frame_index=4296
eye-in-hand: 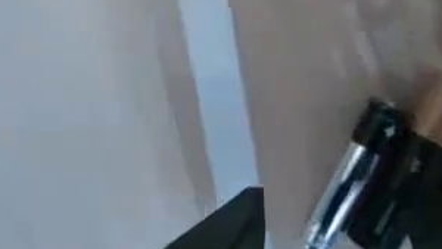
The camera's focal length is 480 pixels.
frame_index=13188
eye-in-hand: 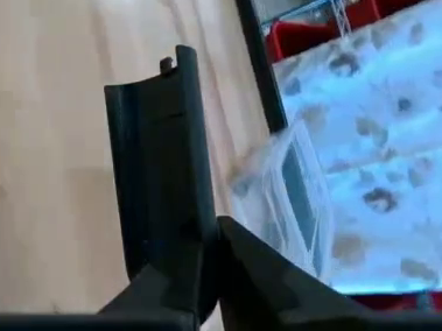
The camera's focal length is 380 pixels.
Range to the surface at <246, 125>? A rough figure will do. 439 millimetres
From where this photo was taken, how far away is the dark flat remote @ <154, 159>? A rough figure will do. 108 millimetres
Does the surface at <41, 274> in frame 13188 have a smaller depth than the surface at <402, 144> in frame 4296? No
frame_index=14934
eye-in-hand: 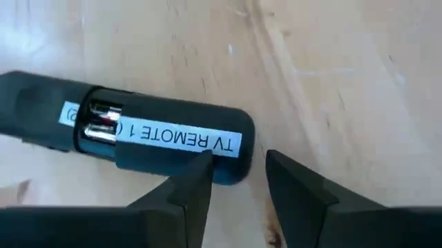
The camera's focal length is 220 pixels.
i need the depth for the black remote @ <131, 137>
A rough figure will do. 109 millimetres
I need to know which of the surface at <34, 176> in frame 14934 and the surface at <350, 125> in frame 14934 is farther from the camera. The surface at <34, 176> in frame 14934
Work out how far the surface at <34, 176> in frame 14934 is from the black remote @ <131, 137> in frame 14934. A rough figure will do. 89 millimetres
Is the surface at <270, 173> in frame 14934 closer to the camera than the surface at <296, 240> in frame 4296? Yes
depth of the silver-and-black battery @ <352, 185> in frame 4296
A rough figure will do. 121 millimetres
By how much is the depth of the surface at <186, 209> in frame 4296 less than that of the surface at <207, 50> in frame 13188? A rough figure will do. 268 millimetres
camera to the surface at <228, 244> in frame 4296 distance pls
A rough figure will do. 76 millimetres
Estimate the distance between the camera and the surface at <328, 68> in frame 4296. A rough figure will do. 120 millimetres
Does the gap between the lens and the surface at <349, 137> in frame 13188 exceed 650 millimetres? Yes
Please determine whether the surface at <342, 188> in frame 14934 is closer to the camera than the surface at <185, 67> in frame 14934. Yes
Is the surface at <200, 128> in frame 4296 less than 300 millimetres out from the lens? Yes
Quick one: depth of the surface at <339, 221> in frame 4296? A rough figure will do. 123 millimetres
